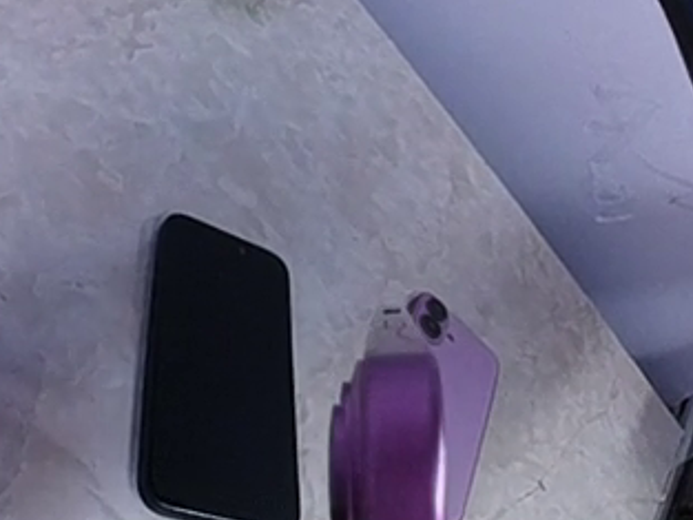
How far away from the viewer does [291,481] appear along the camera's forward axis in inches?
12.57

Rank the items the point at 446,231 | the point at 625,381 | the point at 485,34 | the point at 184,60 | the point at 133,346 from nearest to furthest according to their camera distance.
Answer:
1. the point at 133,346
2. the point at 184,60
3. the point at 446,231
4. the point at 625,381
5. the point at 485,34

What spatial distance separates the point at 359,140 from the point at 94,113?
215 millimetres

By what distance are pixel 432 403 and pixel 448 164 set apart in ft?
1.841

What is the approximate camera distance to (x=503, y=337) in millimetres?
521

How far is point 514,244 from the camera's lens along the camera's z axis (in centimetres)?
61.6

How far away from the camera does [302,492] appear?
33.0 cm

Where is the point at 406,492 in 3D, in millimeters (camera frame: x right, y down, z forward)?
(5, 21, 67)

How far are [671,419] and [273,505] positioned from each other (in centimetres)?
45.1

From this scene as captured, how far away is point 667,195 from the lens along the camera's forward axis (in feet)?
2.206

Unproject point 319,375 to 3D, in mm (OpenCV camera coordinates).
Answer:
(-13, 56, 381)

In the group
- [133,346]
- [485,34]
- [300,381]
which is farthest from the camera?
[485,34]

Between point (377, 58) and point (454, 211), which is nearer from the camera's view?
point (454, 211)

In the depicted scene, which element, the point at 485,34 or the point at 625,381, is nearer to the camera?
the point at 625,381

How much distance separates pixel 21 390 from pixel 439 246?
0.326 meters

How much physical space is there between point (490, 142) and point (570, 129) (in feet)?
0.269

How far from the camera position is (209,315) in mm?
343

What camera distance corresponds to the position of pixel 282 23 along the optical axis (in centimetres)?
56.9

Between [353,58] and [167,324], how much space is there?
357 millimetres

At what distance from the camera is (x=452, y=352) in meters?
0.454

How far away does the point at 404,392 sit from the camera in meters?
0.070

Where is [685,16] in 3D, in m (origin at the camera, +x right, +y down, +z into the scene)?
(0.096, -0.069, 0.201)
